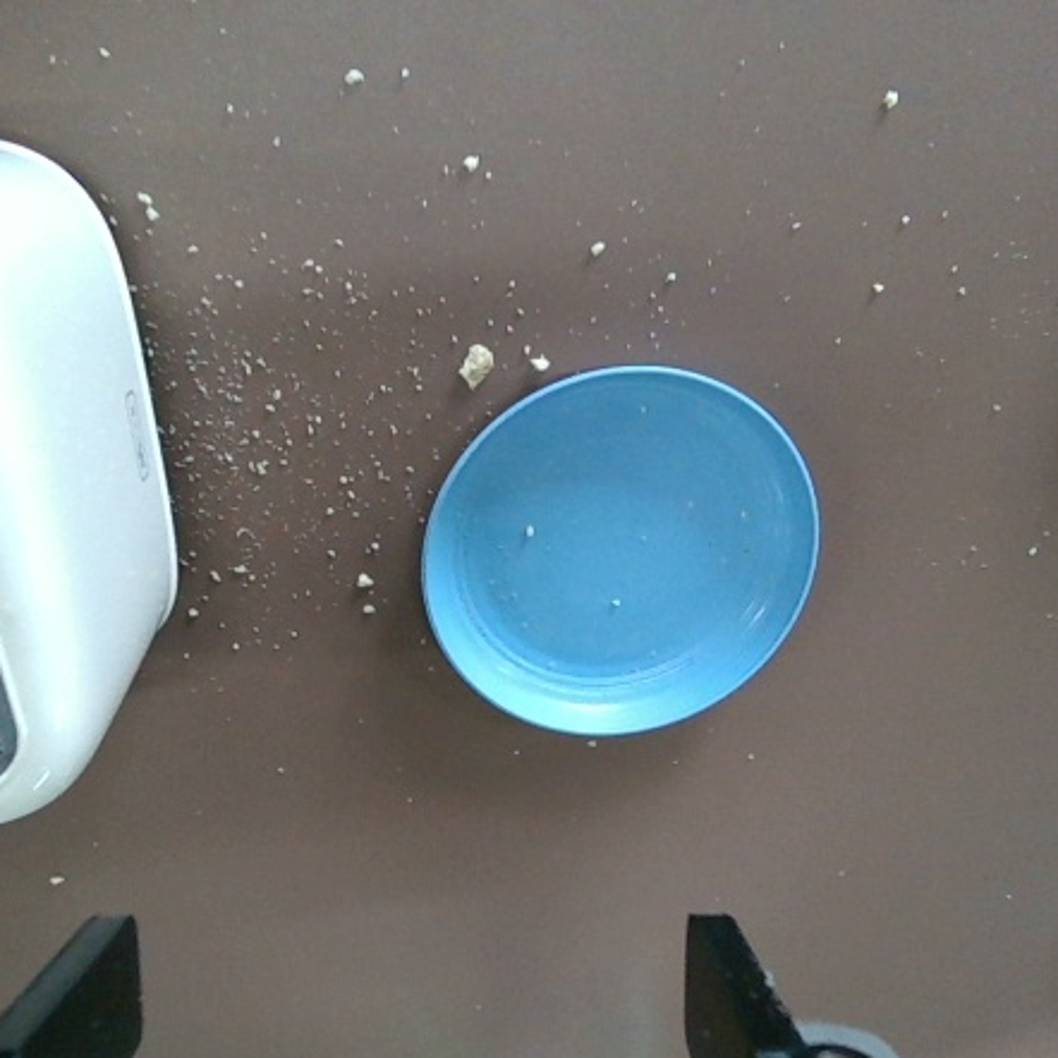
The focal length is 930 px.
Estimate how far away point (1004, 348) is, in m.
0.45
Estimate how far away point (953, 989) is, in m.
0.65
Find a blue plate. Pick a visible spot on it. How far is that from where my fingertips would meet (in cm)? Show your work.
Where the fingertips would meet: pixel (416, 935), depth ≈ 16.4 cm
Blue plate: pixel (623, 532), depth ≈ 46.9 cm
Forward = object depth − fingertip depth = 46.9 − 16.4 = 30.5 cm
Right of the fingertips ≈ 8.5 cm
Down from the fingertips ≈ -8.9 cm
Distance = √(forward² + right² + down²) = √(30.5² + 8.5² + (-8.9)²) = 32.9 cm
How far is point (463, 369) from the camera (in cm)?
43.1
